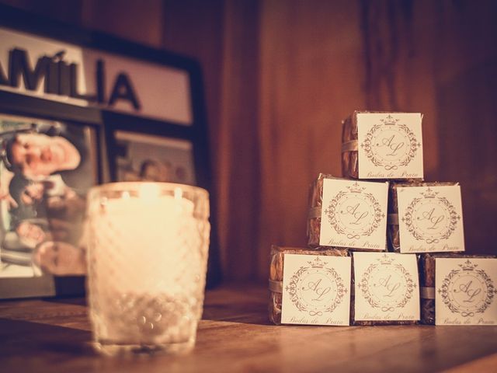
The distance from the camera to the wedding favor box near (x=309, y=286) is 17.7 in.
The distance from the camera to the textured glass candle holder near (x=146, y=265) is 14.2 in.
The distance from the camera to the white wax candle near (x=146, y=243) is 14.2 in.
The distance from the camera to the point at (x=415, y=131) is 19.0 in.
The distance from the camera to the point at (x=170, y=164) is 24.9 in.
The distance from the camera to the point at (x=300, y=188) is 26.1 in.
